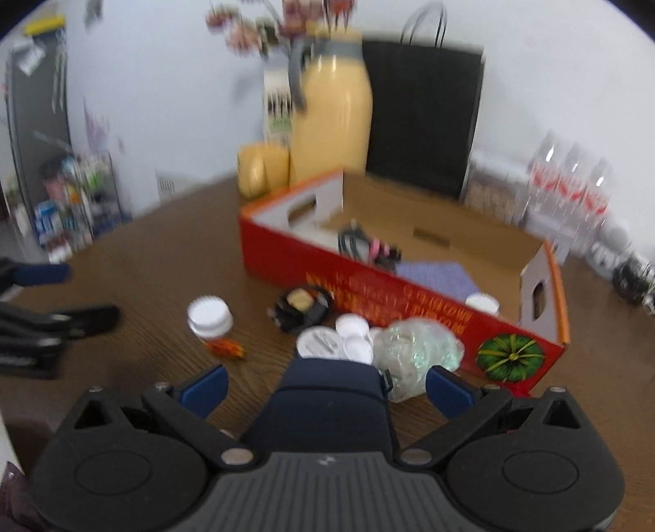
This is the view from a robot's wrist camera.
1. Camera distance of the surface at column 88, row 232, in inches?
54.4
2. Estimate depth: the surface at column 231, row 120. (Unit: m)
0.822
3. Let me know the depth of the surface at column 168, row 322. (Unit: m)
0.275
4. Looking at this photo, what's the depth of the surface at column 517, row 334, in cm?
20.4
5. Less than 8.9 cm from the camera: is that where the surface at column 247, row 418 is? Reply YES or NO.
NO
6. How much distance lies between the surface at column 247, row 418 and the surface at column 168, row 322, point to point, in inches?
5.3
